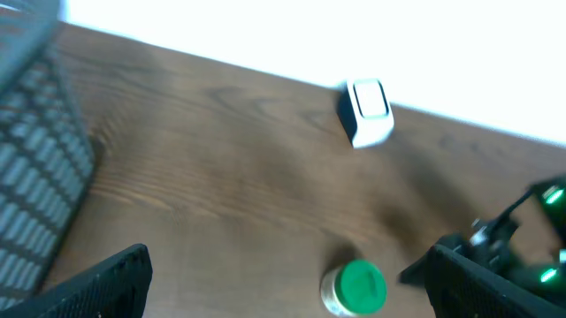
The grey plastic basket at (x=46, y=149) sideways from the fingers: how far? 24.2 cm left.
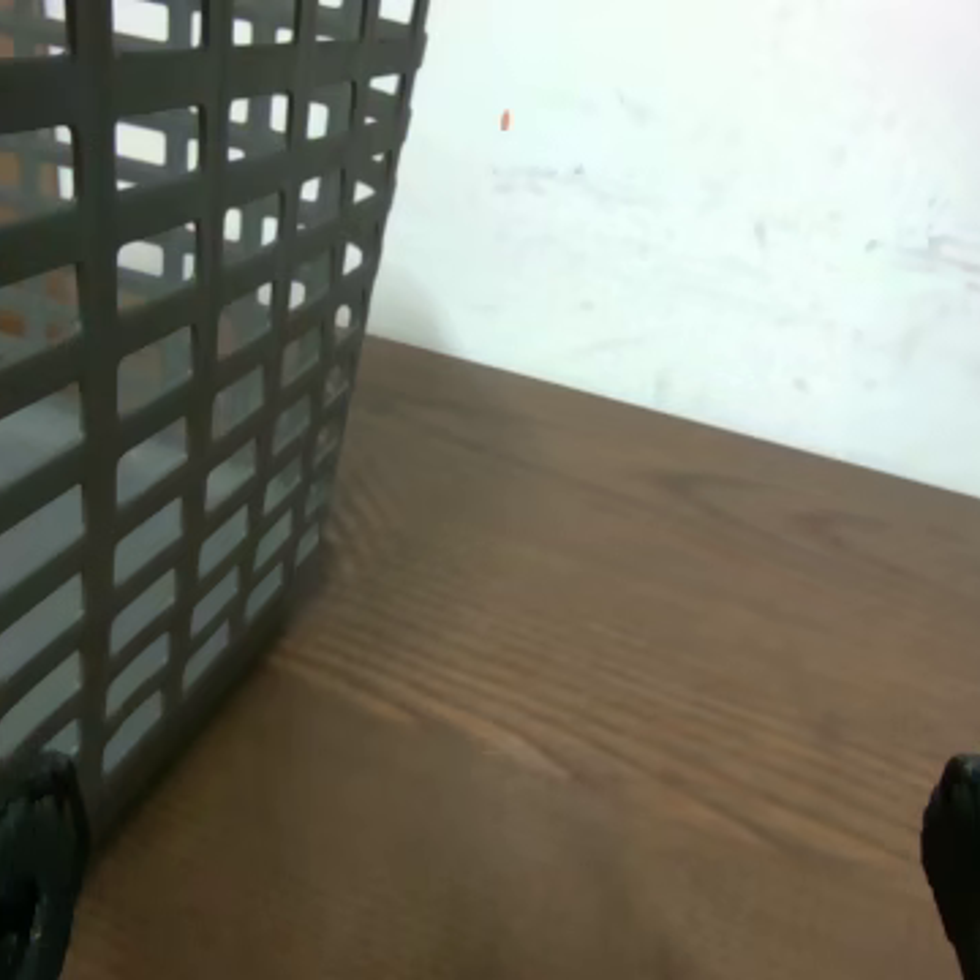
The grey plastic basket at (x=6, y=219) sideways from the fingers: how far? 7.5 cm left.
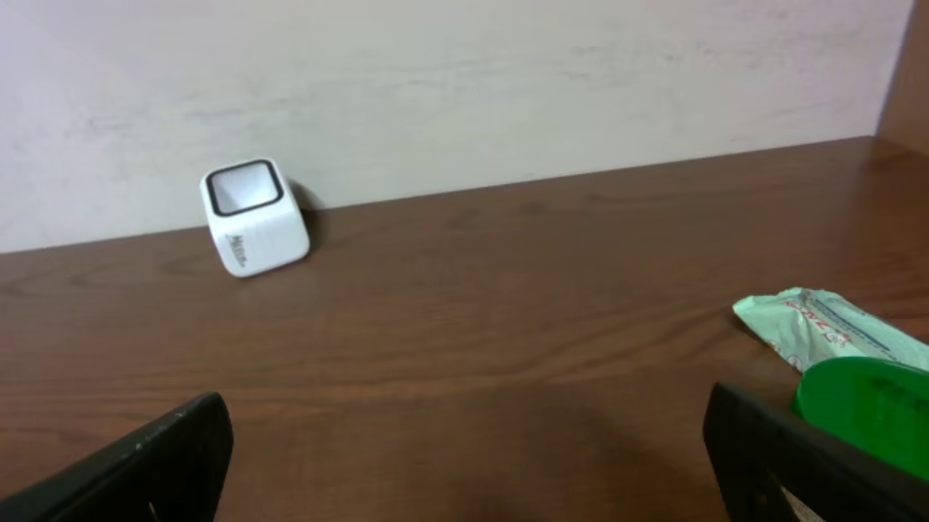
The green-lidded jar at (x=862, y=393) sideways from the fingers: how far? 16.3 cm right.
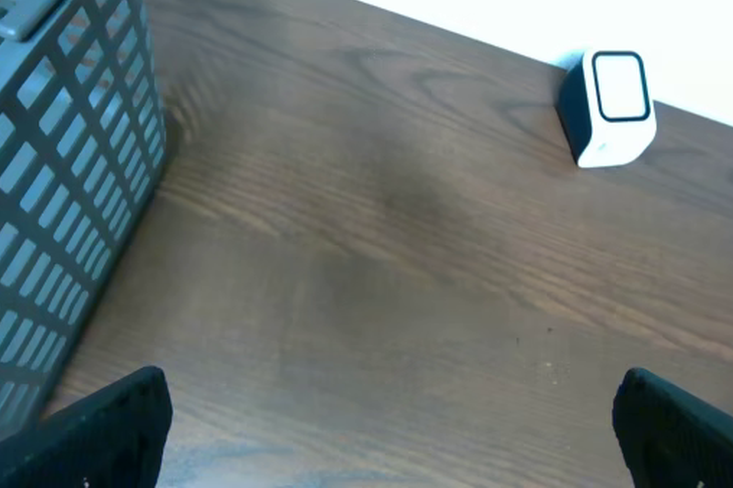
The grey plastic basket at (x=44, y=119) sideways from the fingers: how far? 17.5 cm left.
